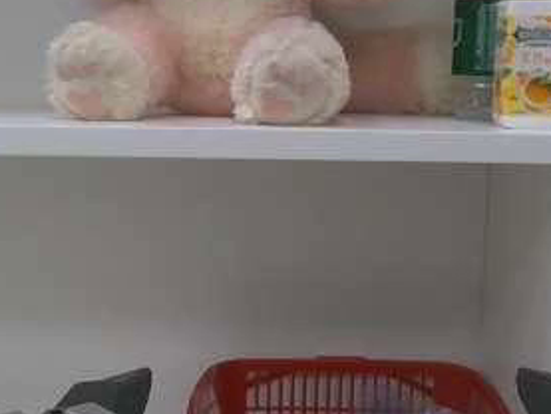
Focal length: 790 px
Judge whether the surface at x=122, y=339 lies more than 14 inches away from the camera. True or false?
true
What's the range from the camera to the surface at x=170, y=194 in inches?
about 28.3 inches
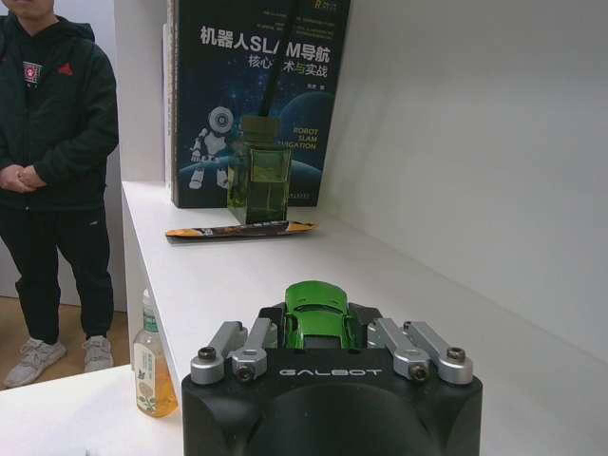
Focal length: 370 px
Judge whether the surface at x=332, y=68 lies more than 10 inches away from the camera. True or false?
true
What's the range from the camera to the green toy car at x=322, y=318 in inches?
about 8.0 inches
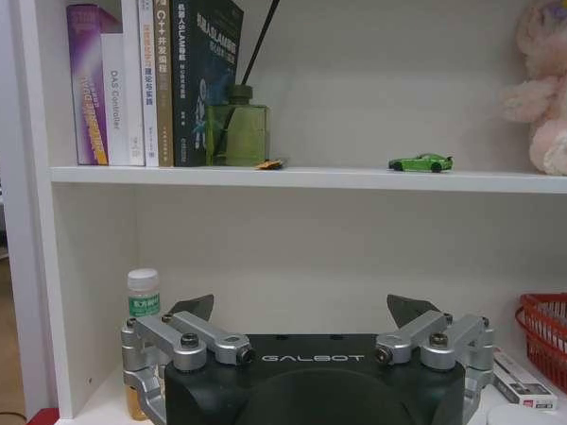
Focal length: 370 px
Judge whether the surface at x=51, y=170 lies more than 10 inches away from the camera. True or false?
true
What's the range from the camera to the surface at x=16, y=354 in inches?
about 79.3 inches
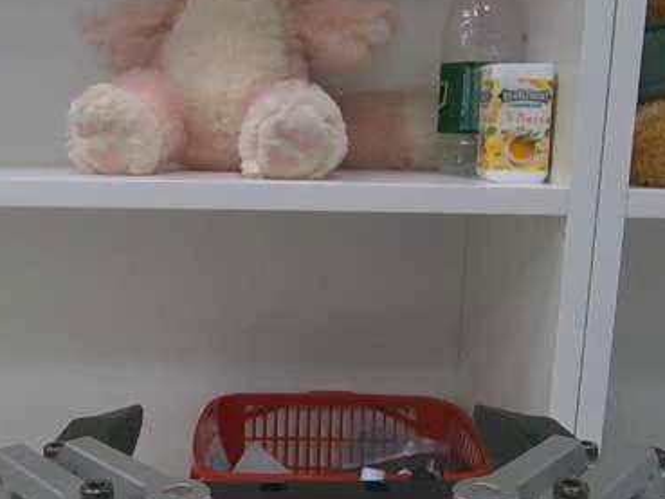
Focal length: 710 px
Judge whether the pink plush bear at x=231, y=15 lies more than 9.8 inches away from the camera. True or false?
true
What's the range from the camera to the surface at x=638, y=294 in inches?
about 29.3 inches
